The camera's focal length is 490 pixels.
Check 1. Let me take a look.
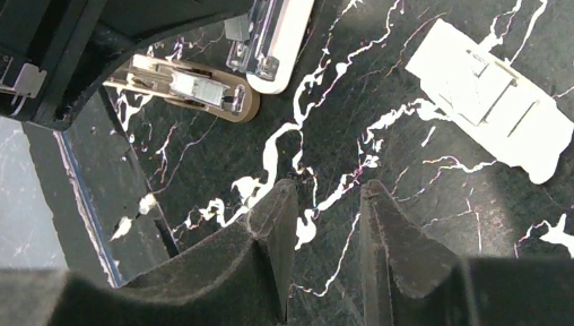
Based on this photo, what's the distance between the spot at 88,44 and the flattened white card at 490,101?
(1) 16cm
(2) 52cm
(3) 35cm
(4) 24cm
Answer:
1
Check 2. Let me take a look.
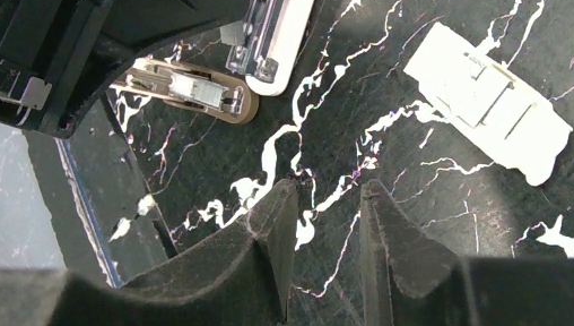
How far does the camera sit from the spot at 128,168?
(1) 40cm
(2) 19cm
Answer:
1
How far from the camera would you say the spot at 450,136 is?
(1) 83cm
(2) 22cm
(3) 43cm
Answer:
2
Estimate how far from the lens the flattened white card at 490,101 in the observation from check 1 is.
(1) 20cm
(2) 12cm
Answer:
1
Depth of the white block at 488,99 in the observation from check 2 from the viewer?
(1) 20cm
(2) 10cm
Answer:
1
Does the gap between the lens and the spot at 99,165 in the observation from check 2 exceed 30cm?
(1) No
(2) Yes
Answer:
2
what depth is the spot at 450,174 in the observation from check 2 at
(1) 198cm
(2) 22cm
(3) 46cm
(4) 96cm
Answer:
2
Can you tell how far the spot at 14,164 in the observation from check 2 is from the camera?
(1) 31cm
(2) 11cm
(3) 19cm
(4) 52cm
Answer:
4
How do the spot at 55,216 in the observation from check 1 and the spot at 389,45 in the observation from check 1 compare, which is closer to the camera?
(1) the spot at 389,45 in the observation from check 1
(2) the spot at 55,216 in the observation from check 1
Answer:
1
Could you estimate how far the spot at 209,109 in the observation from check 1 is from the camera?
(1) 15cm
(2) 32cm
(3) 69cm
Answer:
2
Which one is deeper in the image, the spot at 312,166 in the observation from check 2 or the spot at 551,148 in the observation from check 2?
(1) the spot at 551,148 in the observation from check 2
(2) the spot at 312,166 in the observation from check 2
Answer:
2
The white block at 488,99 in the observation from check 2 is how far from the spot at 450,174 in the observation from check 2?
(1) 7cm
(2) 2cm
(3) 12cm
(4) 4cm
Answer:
4
